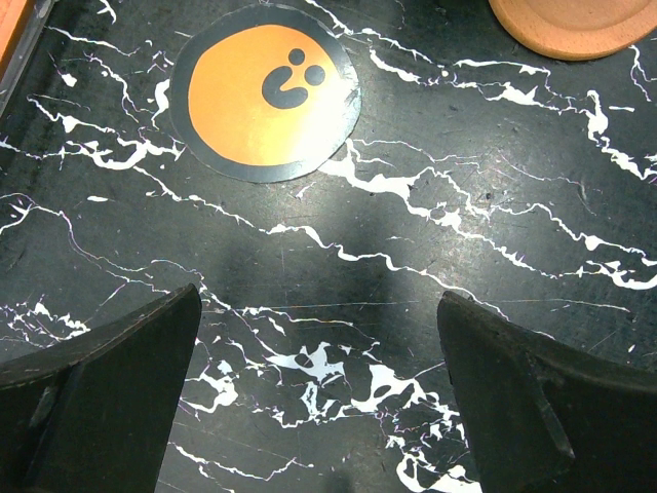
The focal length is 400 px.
### right or left: where does the wooden coaster at (567, 30) have to go to get to the dark-rimmed orange coaster at (265, 92)?
left

### do the fingertips undershoot the dark-rimmed orange coaster at (265, 92) when the gripper goes 20 cm forward?
No.

